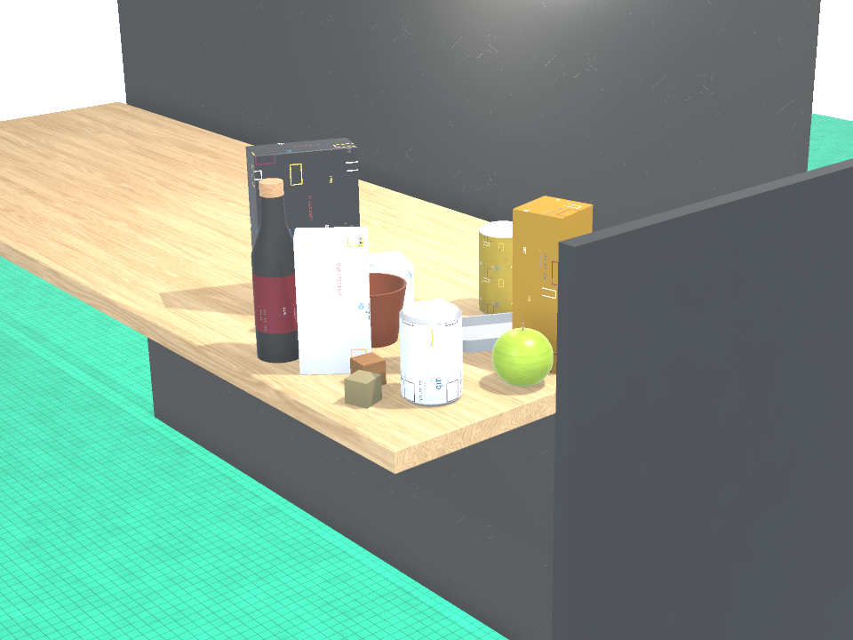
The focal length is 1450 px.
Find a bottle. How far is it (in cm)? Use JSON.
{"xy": [275, 279], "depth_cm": 181.3}
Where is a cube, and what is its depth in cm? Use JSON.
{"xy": [362, 388], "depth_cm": 171.0}
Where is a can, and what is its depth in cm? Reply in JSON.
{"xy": [496, 268], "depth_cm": 196.1}
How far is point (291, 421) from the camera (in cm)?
312.7
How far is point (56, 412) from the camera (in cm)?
369.2
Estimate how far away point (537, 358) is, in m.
1.734
